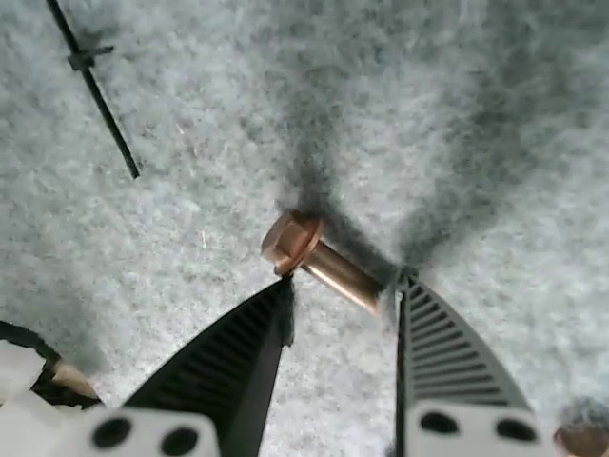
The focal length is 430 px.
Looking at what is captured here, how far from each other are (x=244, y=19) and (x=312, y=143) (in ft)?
0.10

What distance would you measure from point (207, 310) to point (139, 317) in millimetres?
34

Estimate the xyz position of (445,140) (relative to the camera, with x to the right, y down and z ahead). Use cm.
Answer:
(3.3, -2.0, 9.8)

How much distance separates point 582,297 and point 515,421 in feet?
0.19

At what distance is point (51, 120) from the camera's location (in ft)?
0.41

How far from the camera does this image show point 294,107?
103 mm

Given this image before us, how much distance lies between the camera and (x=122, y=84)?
112mm

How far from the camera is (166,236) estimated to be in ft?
0.46

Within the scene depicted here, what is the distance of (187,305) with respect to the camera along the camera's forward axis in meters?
0.16

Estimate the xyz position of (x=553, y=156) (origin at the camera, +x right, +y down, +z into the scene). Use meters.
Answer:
(0.055, -0.016, 0.094)

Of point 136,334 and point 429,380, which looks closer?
point 429,380

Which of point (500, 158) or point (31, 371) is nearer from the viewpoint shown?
point (500, 158)

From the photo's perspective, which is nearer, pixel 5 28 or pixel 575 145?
pixel 575 145

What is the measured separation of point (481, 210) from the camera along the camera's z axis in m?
0.11

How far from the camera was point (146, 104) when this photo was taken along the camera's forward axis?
11.4 centimetres

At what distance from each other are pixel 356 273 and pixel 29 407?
168 mm

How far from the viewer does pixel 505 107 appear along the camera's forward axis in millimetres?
91

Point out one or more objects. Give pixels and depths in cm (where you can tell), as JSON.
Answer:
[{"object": "copper bolt", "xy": [319, 262], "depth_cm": 11.9}, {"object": "black cable", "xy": [96, 95]}]
